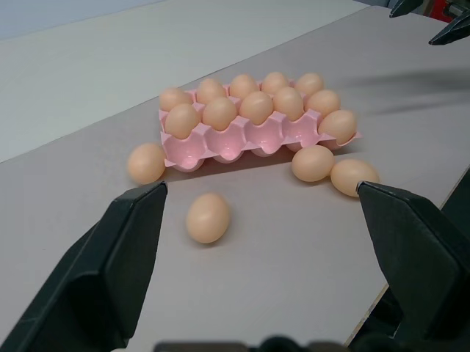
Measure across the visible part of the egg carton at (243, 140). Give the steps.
Actual span ≈ 21.7 cm
Edge pixels: (161, 141), (352, 140)
Span in the image = √((352 − 161)² + (141 − 140)²) = 191 px
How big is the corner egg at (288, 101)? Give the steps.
Actual span ≈ 4.1 cm
Edge pixels: (276, 93), (303, 112)
Span in the image = √((303 − 276)² + (112 − 93)²) = 33 px
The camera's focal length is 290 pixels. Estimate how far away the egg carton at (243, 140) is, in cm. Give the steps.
Depth = focal length × actual span ÷ span in the image = 290 × 21.7 ÷ 191 = 32.9 cm
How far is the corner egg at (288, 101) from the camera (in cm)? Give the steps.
Depth = focal length × actual span ÷ span in the image = 290 × 4.1 ÷ 33 = 36.0 cm
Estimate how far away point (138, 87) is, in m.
0.45
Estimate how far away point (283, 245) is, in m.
0.26
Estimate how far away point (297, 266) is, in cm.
24.8
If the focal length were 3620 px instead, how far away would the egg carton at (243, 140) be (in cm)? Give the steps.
Depth = focal length × actual span ÷ span in the image = 3620 × 21.7 ÷ 191 = 411.3 cm
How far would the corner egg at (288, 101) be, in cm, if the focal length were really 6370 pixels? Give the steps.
Depth = focal length × actual span ÷ span in the image = 6370 × 4.1 ÷ 33 = 791.4 cm
